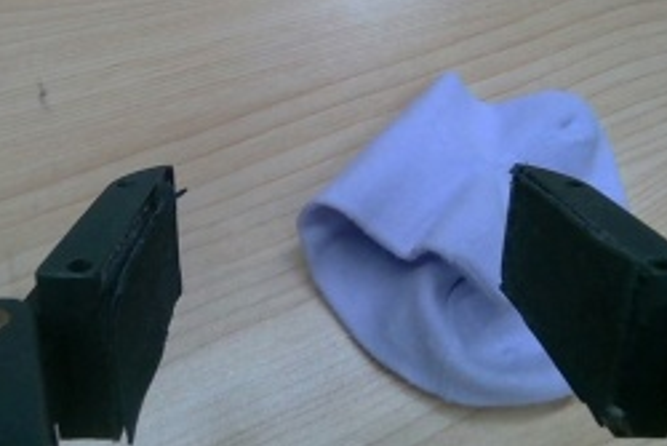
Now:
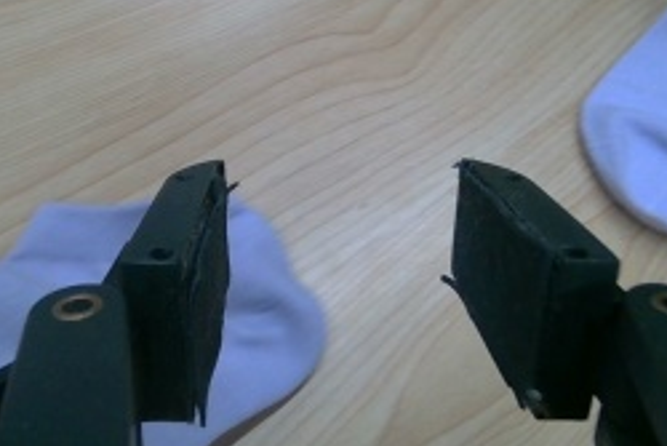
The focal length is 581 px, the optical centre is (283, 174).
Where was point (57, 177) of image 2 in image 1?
[434, 53]
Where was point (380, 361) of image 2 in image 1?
out of view
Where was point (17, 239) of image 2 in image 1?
[410, 91]
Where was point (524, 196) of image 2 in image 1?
on the gripper
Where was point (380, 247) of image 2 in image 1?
out of view
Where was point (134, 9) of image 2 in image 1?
out of view
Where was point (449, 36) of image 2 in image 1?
out of view
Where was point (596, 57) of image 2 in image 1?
out of view
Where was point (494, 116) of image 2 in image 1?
out of view
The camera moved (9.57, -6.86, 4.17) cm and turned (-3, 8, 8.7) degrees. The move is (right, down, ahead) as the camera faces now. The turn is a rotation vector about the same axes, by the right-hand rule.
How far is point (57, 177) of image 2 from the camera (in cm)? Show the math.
Match in image 1: (434, 53)
Lens distortion: small
Corrected for the turn = (434, 53) rotated by (3, -8, -8.7) degrees = (330, 9)
Disparity in x = 330 − 57 = 273 px
Pixels from centre = 330 − 283 = 47 px
Depth = (focal length × move right − pixels from centre × move ahead) ÷ disparity = (581 × 9.57 − 47 × 4.17) ÷ 273 = (5560.17 − 195.99) ÷ 273 = 5364.18 ÷ 273 = 19.6 cm
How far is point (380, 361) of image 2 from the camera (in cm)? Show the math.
Match in image 1: out of view, so can't triangulate
Estimated depth ≈ 17.0 cm
